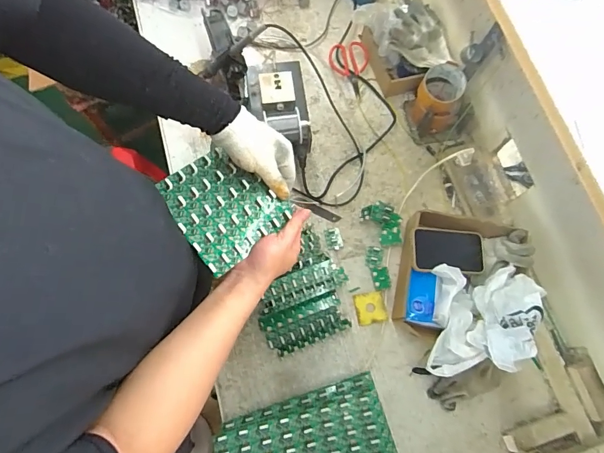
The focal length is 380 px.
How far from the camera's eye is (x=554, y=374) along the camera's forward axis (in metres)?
0.66

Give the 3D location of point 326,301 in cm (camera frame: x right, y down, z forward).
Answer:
(4.5, 13.5, 68.8)

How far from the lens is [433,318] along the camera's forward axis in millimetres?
639

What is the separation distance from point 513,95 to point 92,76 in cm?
63.2

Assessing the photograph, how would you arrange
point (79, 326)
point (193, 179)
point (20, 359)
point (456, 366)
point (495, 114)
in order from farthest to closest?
1. point (495, 114)
2. point (456, 366)
3. point (193, 179)
4. point (79, 326)
5. point (20, 359)

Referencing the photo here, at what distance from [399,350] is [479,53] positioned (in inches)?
21.38

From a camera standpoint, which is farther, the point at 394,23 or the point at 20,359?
the point at 394,23

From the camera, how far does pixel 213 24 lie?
2.366 feet

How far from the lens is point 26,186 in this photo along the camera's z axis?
0.840 ft

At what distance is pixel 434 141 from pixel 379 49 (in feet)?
0.71

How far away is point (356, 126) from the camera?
79.7cm

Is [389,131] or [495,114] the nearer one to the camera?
[495,114]

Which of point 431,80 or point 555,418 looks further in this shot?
point 431,80

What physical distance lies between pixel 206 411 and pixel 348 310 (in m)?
0.47

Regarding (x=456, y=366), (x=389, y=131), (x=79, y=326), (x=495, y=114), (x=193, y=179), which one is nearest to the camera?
(x=79, y=326)

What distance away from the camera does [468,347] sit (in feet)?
1.97

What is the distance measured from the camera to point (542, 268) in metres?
0.69

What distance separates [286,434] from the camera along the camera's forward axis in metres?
0.55

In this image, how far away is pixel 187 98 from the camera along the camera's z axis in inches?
17.02

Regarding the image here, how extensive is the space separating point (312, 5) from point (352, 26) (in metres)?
0.13

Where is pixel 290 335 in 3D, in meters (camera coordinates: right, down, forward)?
(-0.020, 0.192, 0.670)

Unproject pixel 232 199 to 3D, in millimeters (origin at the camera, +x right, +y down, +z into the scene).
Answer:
(-91, -35, 500)

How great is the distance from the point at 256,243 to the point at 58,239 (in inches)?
9.49
